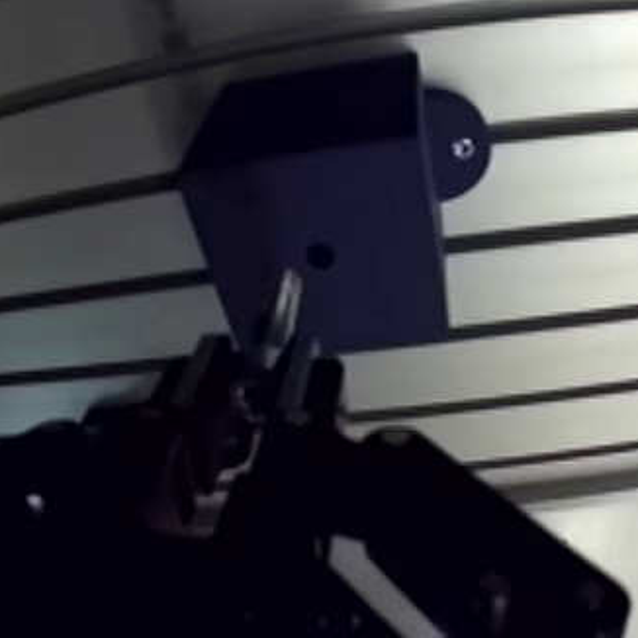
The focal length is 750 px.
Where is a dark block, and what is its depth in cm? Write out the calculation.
Location: (308, 181)
Edges: (196, 228), (432, 195)
Size in the image = √((432 - 196)² + (228 - 195)²) = 238 px
True size ≈ 7.4 cm
Depth = focal length × true size / size in the image = 750 × 7.4 / 238 = 23.3 cm
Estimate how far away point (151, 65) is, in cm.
27.5
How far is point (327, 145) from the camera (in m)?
0.216
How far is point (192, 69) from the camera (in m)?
0.270
